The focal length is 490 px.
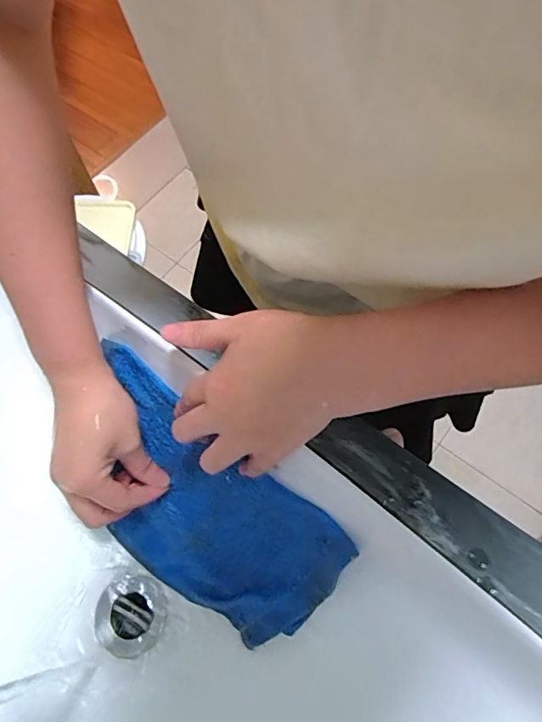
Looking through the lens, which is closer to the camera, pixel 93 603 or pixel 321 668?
pixel 321 668

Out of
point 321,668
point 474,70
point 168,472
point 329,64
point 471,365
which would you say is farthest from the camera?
point 168,472

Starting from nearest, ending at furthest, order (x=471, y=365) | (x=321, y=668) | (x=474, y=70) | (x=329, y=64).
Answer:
(x=474, y=70) → (x=329, y=64) → (x=471, y=365) → (x=321, y=668)

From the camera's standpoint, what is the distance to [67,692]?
36.6 centimetres

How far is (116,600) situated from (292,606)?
15.2 cm

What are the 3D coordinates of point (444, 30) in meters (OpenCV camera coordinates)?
(0.059, -0.111, 0.165)

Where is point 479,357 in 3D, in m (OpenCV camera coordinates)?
(0.103, -0.002, 0.242)

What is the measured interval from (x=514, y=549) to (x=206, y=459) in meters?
0.230

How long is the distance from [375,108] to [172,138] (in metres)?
1.691

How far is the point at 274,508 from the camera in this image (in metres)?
0.352

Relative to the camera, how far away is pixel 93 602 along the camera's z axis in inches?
15.74

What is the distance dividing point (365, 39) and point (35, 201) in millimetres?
213

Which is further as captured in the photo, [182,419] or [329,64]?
[182,419]

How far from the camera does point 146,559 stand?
0.399 m

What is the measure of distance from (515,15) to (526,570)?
336 mm

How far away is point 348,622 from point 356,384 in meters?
0.196

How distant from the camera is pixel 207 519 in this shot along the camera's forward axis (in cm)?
38.2

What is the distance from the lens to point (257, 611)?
0.356m

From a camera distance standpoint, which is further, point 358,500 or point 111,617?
point 111,617

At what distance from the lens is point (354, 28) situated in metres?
0.182

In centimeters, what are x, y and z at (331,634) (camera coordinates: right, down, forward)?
(4.3, 19.5, 34.9)

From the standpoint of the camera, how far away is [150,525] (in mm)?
398

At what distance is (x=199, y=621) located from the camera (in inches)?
14.74
